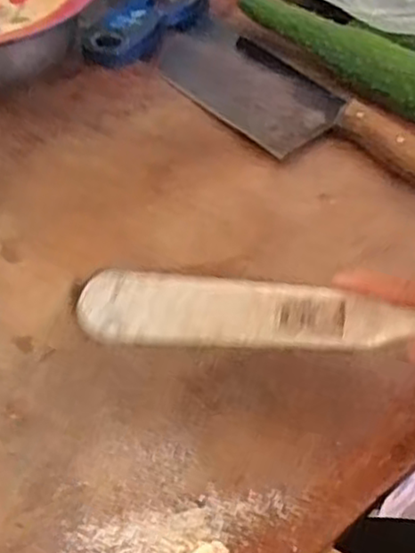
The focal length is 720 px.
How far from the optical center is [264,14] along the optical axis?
695 millimetres

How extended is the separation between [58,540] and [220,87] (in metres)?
0.42

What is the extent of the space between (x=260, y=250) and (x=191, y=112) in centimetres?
15.6

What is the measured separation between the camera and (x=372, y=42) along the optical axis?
2.099ft

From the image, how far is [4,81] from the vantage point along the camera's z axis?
2.083ft

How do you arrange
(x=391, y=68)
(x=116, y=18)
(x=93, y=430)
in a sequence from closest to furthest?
(x=93, y=430) → (x=391, y=68) → (x=116, y=18)

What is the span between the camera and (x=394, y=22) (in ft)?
2.12

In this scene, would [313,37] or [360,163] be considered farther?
[313,37]

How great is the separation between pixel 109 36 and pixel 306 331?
0.40m

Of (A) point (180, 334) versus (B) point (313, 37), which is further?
(B) point (313, 37)

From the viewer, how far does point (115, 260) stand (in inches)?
20.92

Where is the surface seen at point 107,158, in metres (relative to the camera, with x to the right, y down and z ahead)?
(-0.079, -0.090, 0.596)

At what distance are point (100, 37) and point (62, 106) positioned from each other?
0.303 feet

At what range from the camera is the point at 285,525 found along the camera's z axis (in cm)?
39.6

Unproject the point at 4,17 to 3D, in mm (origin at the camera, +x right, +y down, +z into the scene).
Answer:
(-169, -211, 650)

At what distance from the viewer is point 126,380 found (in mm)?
460

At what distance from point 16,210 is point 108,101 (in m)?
0.14

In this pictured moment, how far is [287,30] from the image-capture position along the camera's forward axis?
678 millimetres

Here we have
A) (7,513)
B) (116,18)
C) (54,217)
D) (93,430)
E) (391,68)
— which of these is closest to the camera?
(7,513)

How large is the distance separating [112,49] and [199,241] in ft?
0.77

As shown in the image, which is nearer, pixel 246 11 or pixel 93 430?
pixel 93 430

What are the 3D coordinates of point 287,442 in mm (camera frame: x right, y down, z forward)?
(49, 103, 432)

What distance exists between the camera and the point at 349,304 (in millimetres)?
412
